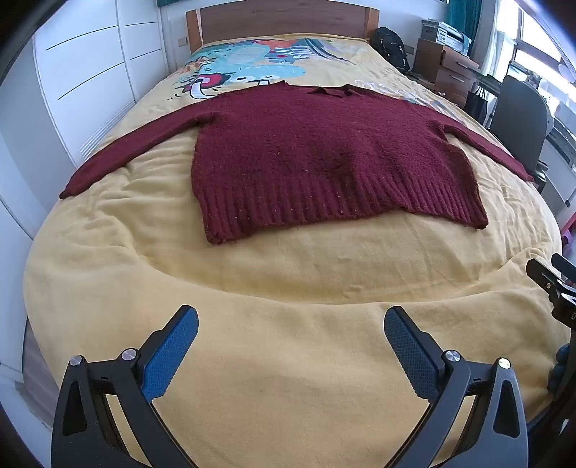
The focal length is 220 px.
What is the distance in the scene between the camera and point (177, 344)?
0.272 ft

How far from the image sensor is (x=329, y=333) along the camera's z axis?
0.170 meters

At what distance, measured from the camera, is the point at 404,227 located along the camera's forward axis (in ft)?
0.802

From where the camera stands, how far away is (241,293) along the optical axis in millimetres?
213

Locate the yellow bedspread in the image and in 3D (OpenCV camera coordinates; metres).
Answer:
(288, 288), at (-0.001, 0.046, 0.215)

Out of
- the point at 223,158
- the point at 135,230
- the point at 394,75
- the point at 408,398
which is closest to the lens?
the point at 408,398

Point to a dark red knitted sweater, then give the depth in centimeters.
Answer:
(324, 151), 30.8 centimeters

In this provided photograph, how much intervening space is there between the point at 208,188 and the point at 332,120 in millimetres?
262

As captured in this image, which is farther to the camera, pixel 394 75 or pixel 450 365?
pixel 394 75

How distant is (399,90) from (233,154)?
724 mm

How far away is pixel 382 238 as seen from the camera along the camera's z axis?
0.781ft

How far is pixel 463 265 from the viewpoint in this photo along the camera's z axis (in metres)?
0.217

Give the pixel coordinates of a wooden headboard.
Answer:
[281, 16]

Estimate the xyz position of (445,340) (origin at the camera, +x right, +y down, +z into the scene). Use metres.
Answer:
(0.157, 0.099, 0.163)

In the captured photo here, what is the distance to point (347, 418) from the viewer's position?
126mm

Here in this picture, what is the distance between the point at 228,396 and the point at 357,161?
1.028ft

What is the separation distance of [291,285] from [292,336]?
5.9cm

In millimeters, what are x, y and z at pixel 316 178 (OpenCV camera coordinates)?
(37, -84, 284)

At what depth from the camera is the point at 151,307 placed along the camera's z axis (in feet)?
0.563

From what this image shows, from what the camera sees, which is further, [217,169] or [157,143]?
[157,143]
